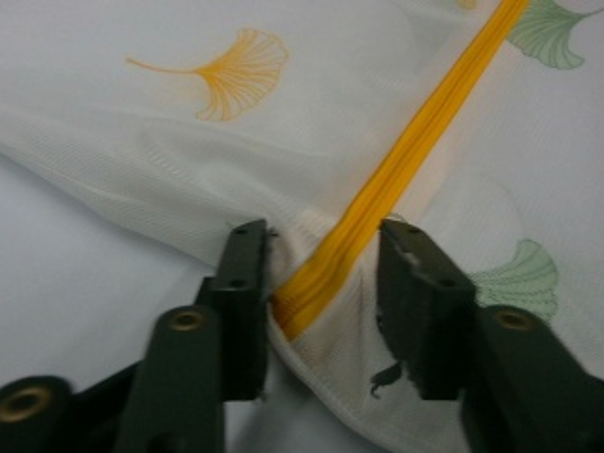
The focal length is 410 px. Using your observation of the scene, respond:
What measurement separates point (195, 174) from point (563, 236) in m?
0.116

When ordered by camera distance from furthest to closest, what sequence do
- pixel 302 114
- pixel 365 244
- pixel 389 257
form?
pixel 302 114
pixel 365 244
pixel 389 257

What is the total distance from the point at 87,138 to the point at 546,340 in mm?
140

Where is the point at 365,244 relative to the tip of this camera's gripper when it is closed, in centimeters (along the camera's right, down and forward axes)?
(1.1, -0.3, 0.1)

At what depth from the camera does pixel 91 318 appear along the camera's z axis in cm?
9.9

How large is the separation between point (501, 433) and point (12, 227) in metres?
0.128

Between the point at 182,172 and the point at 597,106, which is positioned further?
the point at 597,106

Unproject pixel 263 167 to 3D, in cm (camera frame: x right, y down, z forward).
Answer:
(-1.3, -1.9, 13.2)

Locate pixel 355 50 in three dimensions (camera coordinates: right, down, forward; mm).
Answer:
(23, -76, 178)

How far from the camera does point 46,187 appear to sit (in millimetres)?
125

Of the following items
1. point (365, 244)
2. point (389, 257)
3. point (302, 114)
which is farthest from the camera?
point (302, 114)

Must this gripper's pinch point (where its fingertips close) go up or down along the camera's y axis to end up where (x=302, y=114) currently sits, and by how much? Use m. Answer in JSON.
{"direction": "up", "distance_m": 0.050}

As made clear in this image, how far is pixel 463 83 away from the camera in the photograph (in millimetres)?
174

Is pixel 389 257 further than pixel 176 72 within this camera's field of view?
No

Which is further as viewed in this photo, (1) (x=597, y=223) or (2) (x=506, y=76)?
(2) (x=506, y=76)

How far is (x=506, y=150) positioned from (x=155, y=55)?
5.83 inches

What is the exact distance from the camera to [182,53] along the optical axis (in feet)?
0.577

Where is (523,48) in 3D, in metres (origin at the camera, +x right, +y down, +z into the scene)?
(0.101, -0.082, 0.189)

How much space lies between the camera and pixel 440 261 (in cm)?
8.0

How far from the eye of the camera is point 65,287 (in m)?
0.113

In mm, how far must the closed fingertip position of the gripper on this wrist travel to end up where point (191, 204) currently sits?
41

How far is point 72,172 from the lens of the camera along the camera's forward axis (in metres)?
0.124

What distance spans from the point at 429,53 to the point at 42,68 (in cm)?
16.5

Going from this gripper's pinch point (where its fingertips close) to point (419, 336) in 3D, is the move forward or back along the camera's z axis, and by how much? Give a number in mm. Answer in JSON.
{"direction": "back", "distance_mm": 39}

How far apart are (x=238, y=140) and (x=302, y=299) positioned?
6.4cm

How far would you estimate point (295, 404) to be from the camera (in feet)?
0.305

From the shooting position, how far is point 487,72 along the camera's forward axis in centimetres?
18.0
